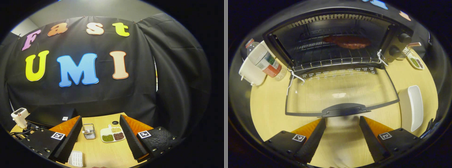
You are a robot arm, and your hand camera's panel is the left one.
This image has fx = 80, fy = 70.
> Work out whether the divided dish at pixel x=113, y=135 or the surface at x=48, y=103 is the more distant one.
surface at x=48, y=103
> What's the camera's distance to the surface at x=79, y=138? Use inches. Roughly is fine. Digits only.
12
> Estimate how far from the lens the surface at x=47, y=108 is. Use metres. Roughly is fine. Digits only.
0.36
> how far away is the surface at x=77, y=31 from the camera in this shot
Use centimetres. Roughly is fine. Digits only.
50
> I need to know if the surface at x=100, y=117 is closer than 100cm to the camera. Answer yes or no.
yes
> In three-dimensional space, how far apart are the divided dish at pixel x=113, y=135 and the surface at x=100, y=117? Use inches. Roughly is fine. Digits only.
10
